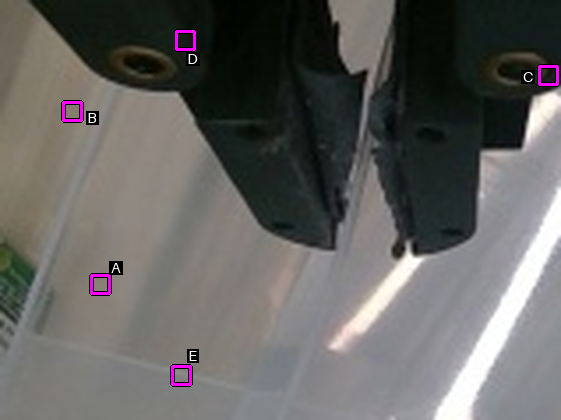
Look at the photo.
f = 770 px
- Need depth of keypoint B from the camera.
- Keypoint B lies at roughly 30.0 centimetres from the camera.
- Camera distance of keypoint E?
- The camera is separated from keypoint E by 36.0 centimetres.
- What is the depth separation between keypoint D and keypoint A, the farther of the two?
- From the camera, keypoint A is more distant than keypoint D by 26.1 centimetres.
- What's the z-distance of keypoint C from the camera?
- In camera coordinates, keypoint C has a depth of 7.1 centimetres.
